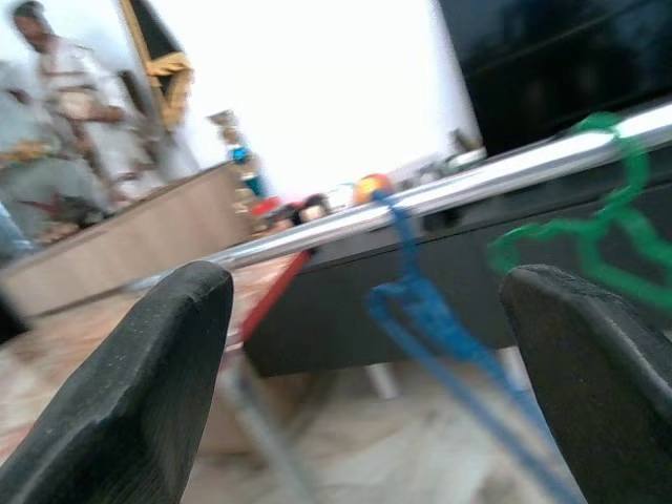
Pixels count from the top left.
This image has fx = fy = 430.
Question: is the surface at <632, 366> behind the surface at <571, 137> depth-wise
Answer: no

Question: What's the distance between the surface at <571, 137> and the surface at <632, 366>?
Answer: 23.2 cm

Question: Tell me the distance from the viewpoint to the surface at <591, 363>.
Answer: 7.0 cm

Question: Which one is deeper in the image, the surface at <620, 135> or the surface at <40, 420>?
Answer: the surface at <620, 135>

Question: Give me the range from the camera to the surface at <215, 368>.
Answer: 8.8 cm

